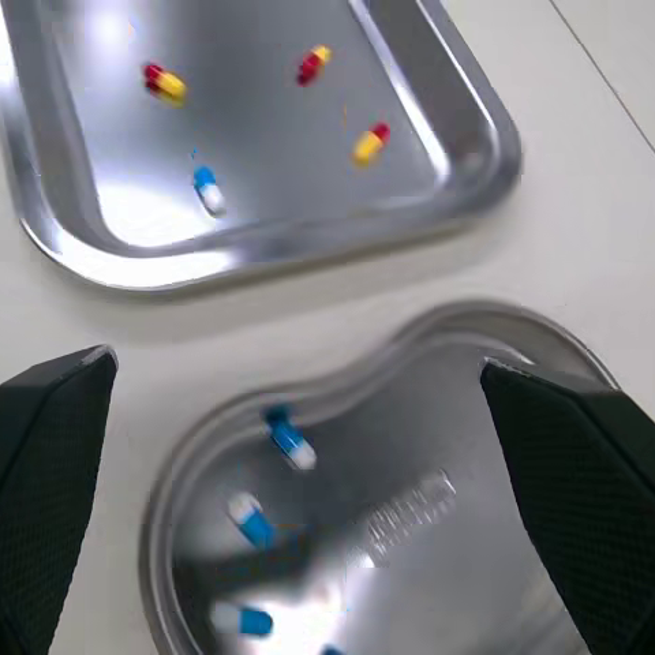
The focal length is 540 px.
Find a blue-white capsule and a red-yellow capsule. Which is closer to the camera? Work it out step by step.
Blue-white capsule: pixel (229, 620), depth ≈ 16.2 cm
Red-yellow capsule: pixel (373, 139), depth ≈ 24.4 cm
Compare the depths: 16.2 < 24.4
Answer: blue-white capsule
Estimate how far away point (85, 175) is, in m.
0.218
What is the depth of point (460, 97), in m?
0.239
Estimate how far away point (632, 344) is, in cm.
22.6
